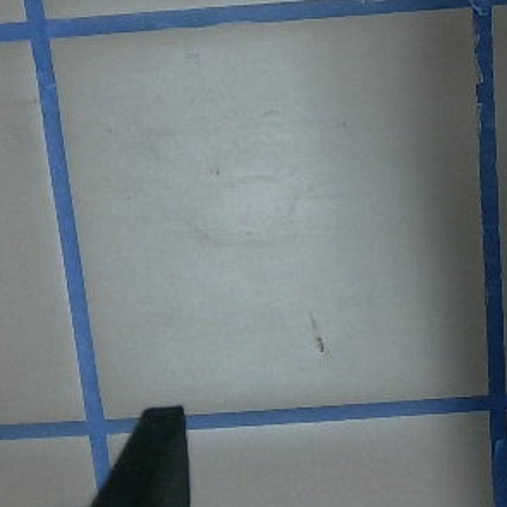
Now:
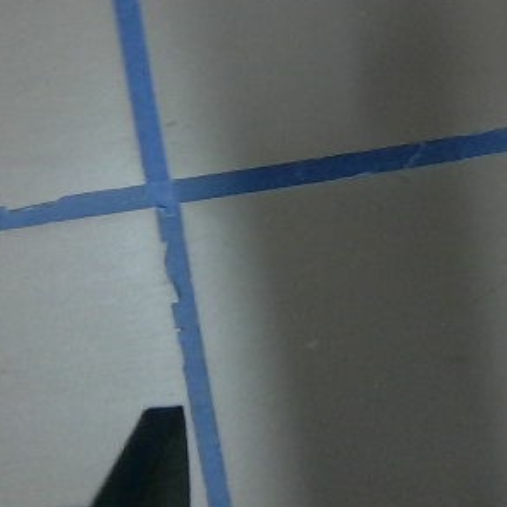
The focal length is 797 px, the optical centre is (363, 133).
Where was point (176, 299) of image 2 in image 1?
[481, 80]
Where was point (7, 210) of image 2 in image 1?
[364, 0]
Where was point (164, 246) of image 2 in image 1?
[476, 37]
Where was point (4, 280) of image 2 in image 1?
[354, 54]
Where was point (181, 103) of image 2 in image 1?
out of view
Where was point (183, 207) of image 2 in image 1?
[493, 8]
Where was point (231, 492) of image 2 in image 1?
[498, 235]
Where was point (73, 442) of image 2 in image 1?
[386, 184]
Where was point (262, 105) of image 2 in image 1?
out of view
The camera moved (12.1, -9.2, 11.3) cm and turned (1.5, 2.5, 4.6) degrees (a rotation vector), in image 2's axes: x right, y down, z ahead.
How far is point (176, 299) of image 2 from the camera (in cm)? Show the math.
Match in image 1: (481, 80)
Lens distortion: small
Without the rotation = (481, 80) rotated by (-1.5, -2.5, -4.6) degrees = (442, 93)
Disparity in x = 442 − 176 = 266 px
Pixels from centre = 442 − 363 = 79 px
Depth = (focal length × move right − pixels from centre × move ahead) ÷ disparity = (797 × 12.1 − 79 × 11.3) ÷ 266 = (9643.7 − 892.7) ÷ 266 = 8751 ÷ 266 = 32.9 cm
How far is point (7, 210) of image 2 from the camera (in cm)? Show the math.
Match in image 1: (364, 0)
Lens distortion: small
Without the rotation = (364, 0) rotated by (-1.5, -2.5, -4.6) degrees = (319, 23)
Disparity in x = 319 − 7 = 312 px
Pixels from centre = 319 − 363 = -44 px
Depth = (focal length × move right − pixels from centre × move ahead) ÷ disparity = (797 × 12.1 − (-44) × 11.3) ÷ 312 = (9643.7 − (-497.2)) ÷ 312 = 10140.9 ÷ 312 = 32.5 cm
